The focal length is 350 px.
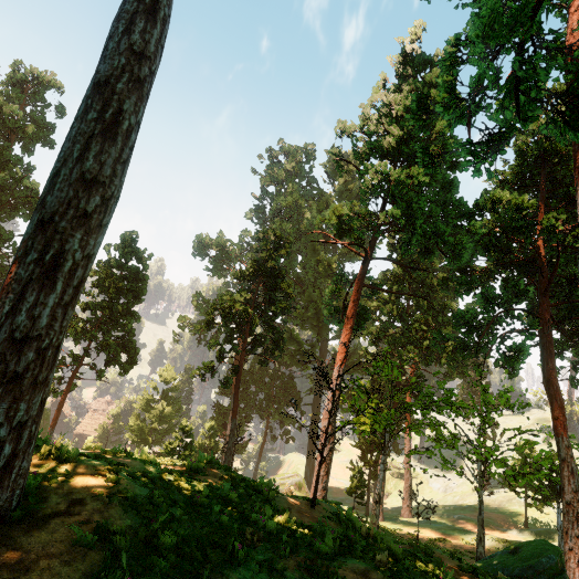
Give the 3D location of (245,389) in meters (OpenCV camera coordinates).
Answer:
(-7.42, 16.41, 59.20)

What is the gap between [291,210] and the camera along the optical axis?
5512 cm

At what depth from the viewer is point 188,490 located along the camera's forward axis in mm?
8606

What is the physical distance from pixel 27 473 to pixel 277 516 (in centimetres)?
674

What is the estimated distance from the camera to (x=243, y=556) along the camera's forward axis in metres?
6.30

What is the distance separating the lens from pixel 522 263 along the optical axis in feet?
92.4

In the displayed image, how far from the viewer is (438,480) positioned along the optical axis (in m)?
78.5

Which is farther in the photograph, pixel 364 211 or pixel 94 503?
pixel 364 211

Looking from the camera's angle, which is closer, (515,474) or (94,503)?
(94,503)

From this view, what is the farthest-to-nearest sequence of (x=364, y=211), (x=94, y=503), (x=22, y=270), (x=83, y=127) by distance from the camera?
(x=364, y=211) > (x=94, y=503) > (x=83, y=127) > (x=22, y=270)

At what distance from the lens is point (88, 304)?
30969 millimetres

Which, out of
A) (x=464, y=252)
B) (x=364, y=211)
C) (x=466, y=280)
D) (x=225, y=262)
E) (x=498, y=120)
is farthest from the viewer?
(x=225, y=262)

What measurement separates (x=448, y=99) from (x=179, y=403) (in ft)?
176

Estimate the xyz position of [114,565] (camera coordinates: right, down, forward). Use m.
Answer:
(-2.17, 3.38, 4.42)

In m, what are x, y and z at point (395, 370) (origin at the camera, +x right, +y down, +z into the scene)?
(7.95, 6.11, 27.78)

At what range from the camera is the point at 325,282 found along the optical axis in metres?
62.4

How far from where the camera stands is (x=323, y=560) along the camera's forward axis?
25.5 feet

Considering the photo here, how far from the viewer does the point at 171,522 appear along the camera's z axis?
251 inches

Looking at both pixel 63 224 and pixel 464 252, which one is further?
pixel 464 252

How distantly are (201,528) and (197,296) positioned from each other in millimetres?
52374

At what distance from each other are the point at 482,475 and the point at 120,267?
1282 inches

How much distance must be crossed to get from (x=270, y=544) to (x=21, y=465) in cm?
501

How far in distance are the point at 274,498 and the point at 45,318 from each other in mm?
9546
